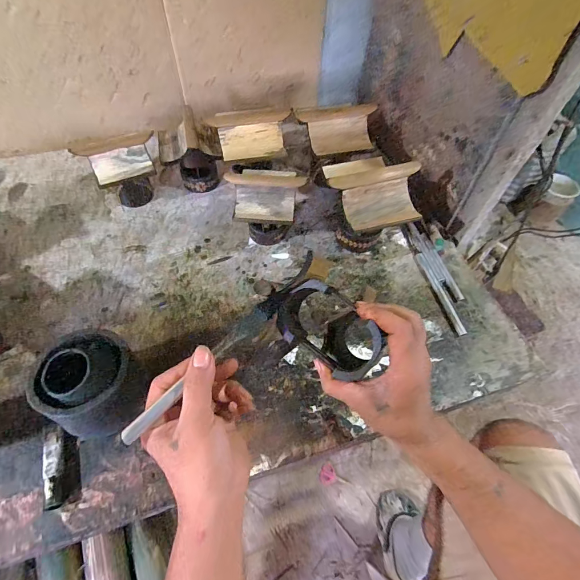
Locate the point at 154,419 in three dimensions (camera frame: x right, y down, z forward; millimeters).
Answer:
(-115, 110, 289)

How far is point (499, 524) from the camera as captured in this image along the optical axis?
303mm

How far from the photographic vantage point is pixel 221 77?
2.368 feet

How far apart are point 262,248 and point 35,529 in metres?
0.475

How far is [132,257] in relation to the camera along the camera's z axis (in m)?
0.594

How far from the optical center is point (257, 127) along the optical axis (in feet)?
1.996

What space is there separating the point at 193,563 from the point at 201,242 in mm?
473

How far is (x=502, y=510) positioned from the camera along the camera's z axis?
11.78 inches

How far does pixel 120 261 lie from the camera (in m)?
0.587

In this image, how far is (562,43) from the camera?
383 millimetres

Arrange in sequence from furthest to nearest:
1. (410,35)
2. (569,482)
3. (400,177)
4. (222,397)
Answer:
1. (410,35)
2. (400,177)
3. (569,482)
4. (222,397)

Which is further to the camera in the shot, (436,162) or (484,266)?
(484,266)

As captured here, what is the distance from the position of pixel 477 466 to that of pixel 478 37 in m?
0.542

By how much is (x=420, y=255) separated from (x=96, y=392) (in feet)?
1.739

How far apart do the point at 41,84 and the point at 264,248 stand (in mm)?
512

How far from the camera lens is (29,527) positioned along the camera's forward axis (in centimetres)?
37.4

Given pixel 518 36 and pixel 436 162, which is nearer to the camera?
pixel 518 36

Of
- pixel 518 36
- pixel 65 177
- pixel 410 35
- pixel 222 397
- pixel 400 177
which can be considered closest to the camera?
pixel 222 397

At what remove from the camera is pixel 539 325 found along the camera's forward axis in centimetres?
77.9

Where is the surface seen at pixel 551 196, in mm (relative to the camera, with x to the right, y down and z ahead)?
(655, -236, 855)

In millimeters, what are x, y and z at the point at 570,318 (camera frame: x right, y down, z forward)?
(664, 67, 807)

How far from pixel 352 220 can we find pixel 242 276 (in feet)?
0.670

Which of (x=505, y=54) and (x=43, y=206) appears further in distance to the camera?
(x=43, y=206)
